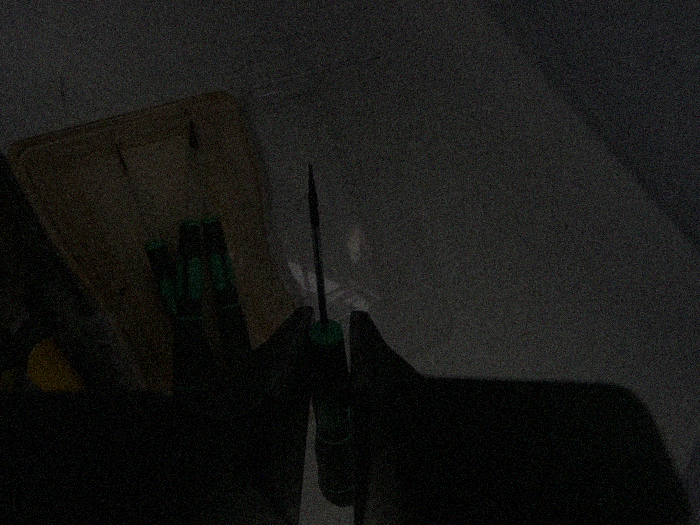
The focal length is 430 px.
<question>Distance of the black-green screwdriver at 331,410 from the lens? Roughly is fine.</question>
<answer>12 cm</answer>
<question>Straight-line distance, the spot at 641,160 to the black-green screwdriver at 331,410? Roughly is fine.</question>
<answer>45 cm</answer>
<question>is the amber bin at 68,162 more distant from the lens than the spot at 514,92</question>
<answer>no</answer>
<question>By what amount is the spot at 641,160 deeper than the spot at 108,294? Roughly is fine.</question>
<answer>21 cm</answer>
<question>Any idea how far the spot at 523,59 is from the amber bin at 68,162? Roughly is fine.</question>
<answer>31 cm</answer>
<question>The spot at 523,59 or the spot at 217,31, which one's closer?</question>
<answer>the spot at 217,31</answer>
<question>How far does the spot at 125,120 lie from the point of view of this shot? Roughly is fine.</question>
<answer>19 cm</answer>
